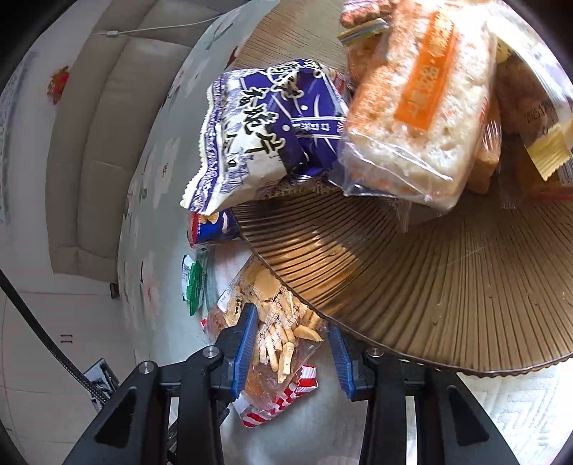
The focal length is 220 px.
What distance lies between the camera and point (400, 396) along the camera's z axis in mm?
51

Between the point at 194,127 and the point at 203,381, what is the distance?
44.3 cm

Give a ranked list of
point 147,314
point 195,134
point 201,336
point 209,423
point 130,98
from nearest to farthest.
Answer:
point 209,423, point 201,336, point 195,134, point 147,314, point 130,98

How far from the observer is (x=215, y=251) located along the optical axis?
24.4 cm

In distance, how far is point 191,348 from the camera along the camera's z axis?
284 mm

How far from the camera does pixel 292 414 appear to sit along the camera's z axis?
15.2cm

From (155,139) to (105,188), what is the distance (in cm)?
52.2

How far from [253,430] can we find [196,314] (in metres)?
0.169

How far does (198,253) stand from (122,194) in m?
1.079

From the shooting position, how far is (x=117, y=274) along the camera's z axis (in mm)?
1252

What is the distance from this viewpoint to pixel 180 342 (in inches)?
12.34

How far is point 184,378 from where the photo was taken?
6.1 cm

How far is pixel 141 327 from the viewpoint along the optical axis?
1.860 feet

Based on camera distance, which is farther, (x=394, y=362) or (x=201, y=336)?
(x=201, y=336)

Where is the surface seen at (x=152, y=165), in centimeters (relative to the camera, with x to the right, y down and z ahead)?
(-45.8, -28.4, 61.0)

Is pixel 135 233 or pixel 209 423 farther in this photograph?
pixel 135 233

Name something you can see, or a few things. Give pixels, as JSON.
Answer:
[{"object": "purple-and-white bag", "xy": [264, 136]}, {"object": "brown ribbed tray", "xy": [411, 272]}, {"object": "orange-labelled rice cake", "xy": [418, 108]}, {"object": "sofa", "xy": [96, 150]}]

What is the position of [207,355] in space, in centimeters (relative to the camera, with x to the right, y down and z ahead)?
(-3.1, 4.2, 7.6)
